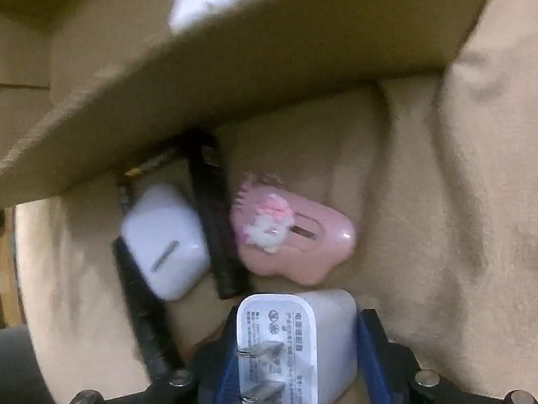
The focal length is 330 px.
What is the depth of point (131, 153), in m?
0.146
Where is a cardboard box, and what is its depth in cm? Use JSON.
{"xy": [72, 73], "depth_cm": 18.3}
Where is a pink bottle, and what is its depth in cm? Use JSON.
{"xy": [295, 238], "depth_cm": 12.5}
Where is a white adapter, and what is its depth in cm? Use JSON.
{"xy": [297, 354], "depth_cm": 8.6}
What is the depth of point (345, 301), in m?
0.115
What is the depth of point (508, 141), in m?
0.101
